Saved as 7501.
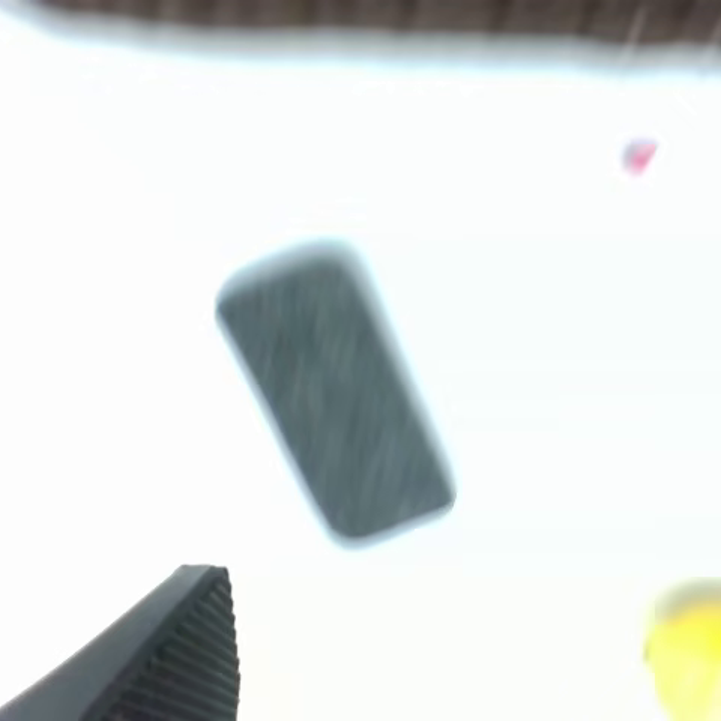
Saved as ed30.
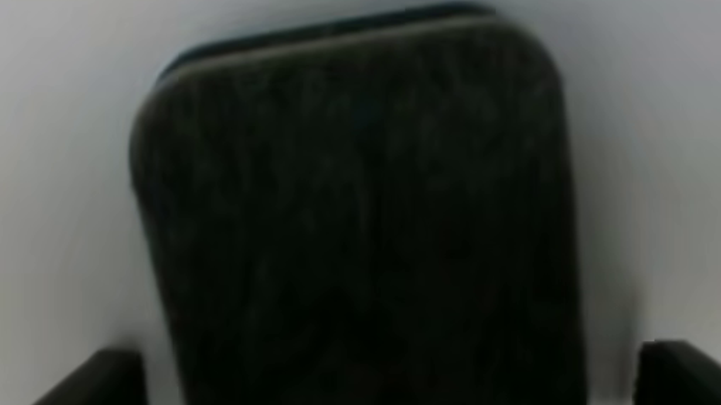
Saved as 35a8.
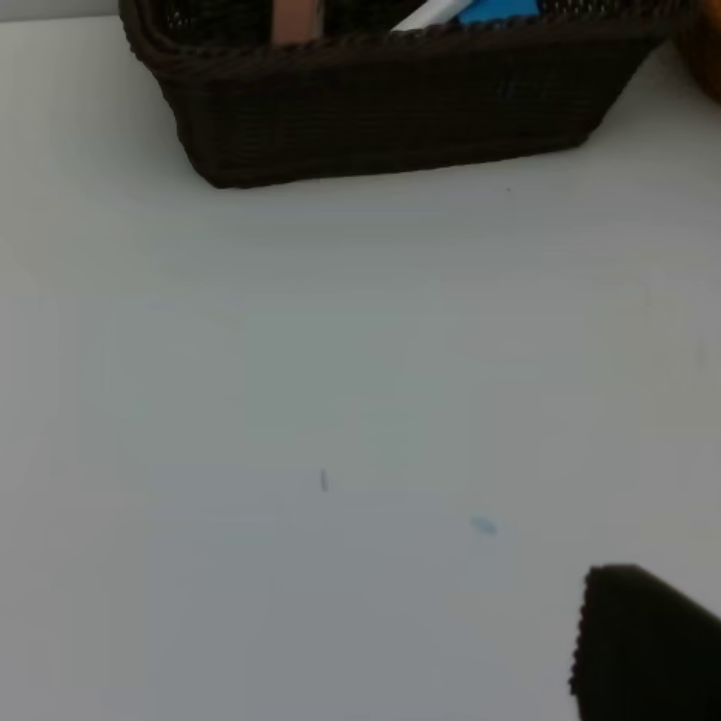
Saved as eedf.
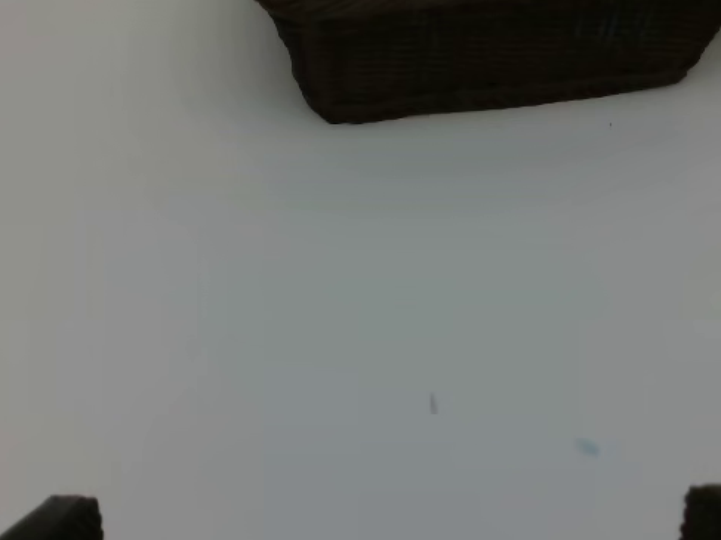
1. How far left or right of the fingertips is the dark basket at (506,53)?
right: 6.6 cm
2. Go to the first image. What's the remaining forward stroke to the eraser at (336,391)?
17.9 cm
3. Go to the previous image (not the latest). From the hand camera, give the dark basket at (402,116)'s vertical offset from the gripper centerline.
up: 1.7 cm
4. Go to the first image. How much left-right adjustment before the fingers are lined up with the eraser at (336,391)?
left: 4.8 cm
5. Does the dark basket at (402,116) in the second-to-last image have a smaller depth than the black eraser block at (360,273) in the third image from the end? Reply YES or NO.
NO
